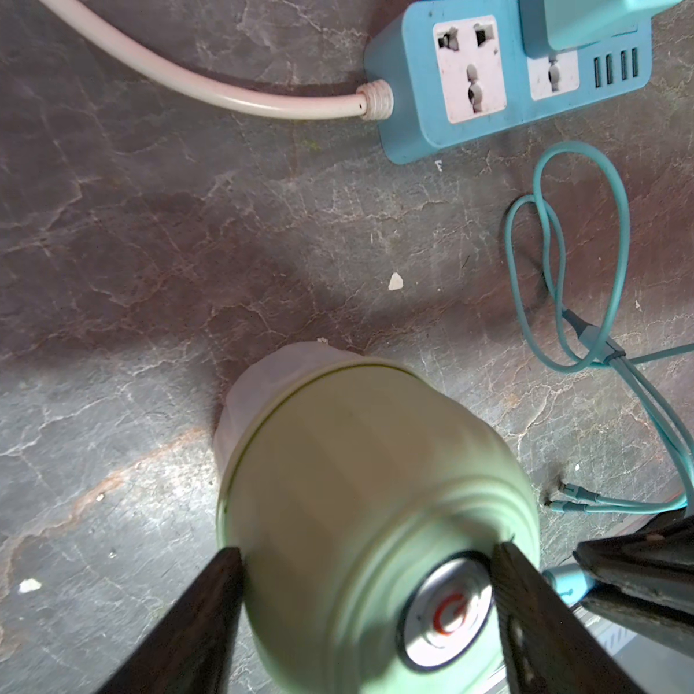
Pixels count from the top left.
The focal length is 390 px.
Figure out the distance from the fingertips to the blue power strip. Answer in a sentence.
The fingertips are 16.6 cm from the blue power strip.
